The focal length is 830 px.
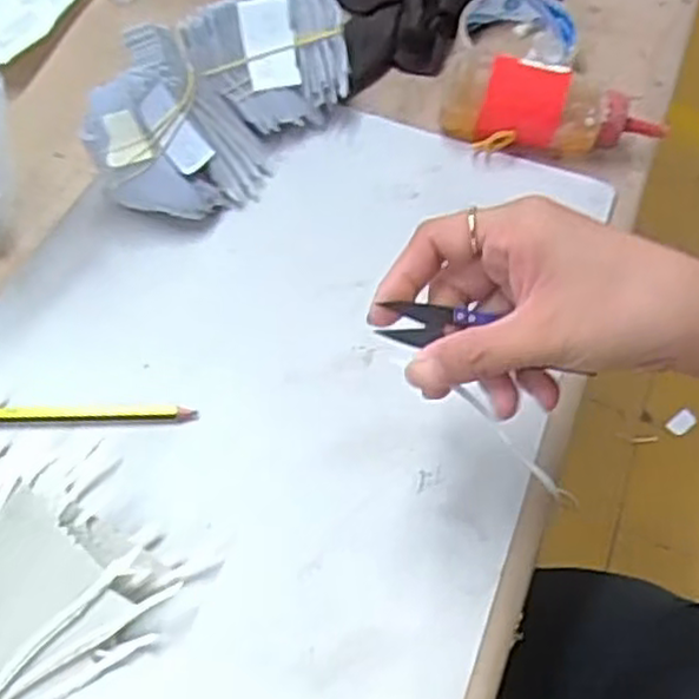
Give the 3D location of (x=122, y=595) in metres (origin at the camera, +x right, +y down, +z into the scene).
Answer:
(-0.098, 0.106, 0.349)

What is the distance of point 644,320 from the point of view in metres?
0.308

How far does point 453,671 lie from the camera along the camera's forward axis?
364mm

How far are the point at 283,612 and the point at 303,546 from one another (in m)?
0.033

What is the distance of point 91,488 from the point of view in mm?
384

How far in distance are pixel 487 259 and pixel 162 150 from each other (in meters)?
0.218

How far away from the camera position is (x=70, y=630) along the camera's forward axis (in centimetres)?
34.0

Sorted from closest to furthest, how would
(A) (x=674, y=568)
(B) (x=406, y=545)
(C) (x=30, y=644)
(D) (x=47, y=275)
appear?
(C) (x=30, y=644)
(B) (x=406, y=545)
(D) (x=47, y=275)
(A) (x=674, y=568)

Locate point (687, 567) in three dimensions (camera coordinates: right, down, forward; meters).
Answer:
(0.508, 0.329, 1.276)

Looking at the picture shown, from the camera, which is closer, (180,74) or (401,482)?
(401,482)

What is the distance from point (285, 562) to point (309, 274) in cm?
17.5

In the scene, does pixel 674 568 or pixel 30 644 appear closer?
pixel 30 644

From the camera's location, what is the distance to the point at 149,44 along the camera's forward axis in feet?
1.553

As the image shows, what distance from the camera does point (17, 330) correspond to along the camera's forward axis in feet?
1.426

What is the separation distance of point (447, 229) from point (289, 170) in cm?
21.5

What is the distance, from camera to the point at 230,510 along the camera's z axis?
1.295ft

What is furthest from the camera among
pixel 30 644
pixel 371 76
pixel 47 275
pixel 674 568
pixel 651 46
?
pixel 674 568

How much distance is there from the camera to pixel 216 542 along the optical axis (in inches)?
15.11

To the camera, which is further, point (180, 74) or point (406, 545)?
point (180, 74)

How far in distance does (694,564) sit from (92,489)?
112.5cm

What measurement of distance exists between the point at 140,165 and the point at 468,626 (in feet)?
0.967

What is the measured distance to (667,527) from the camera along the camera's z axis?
4.150 ft

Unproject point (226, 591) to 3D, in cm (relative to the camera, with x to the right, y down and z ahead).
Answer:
(-5.6, 11.0, 37.2)
